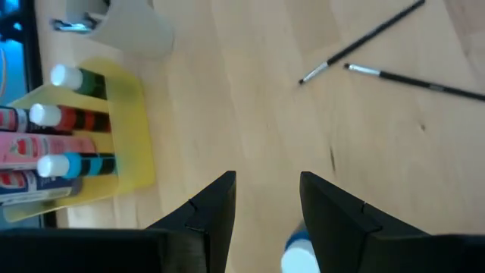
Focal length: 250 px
Question: Bucketing x into two bins where bin 0 is the right half, which does the blue paint bottle near 70,165 fall in, column 1 or column 0?
A: column 1 B: column 0
Answer: A

Question: Which side should I shove the yellow tray near 129,141 from, right or left, so it slides out of the frame across the closer side edge?
A: right B: left
Answer: A

Question: Starting from the centre of the picture, which direction leads toward the blue paint bottle near 70,165, right or left?
A: left B: right
Answer: A

